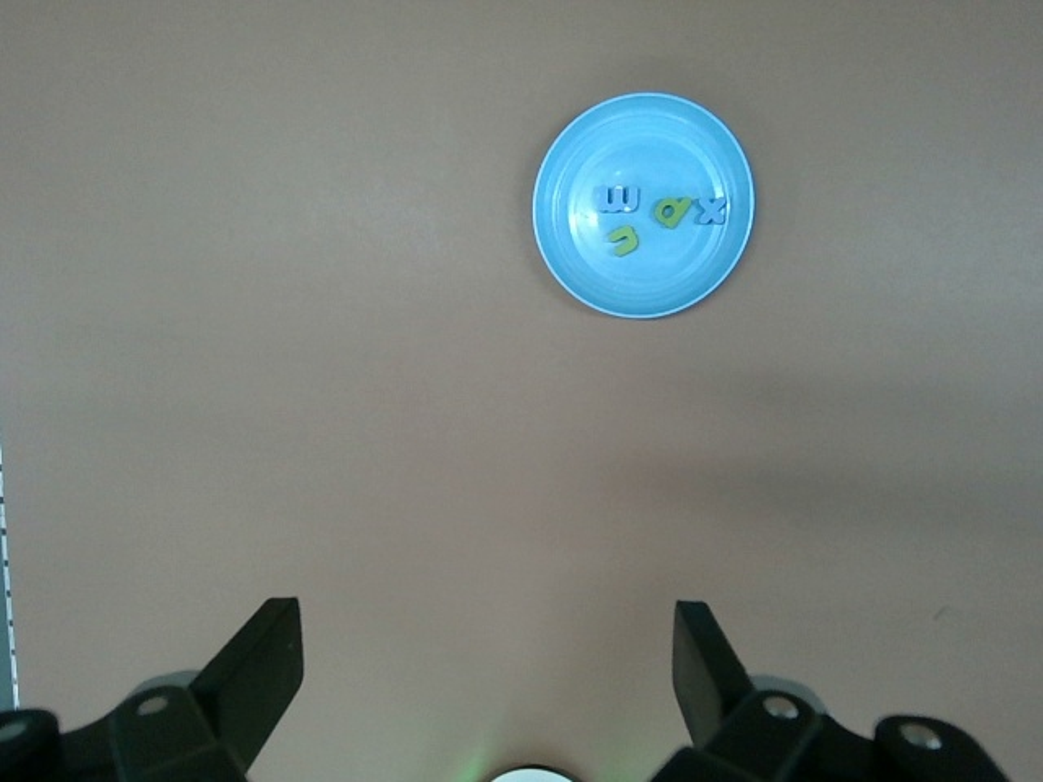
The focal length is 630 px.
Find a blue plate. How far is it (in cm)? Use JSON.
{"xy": [642, 199], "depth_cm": 58.8}
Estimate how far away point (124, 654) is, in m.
0.741
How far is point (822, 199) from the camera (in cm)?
57.9
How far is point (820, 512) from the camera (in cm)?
62.8
